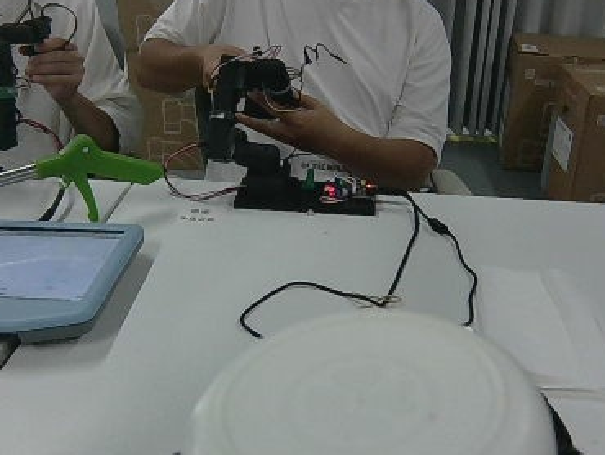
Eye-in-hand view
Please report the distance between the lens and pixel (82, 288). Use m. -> I'd estimate 0.803 m.
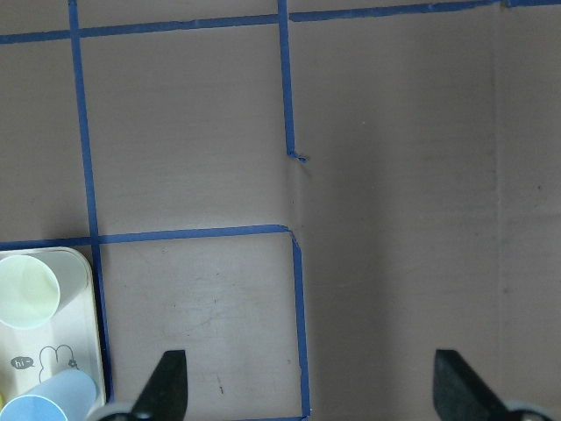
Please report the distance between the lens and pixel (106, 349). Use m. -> I'd estimate 0.495 m.
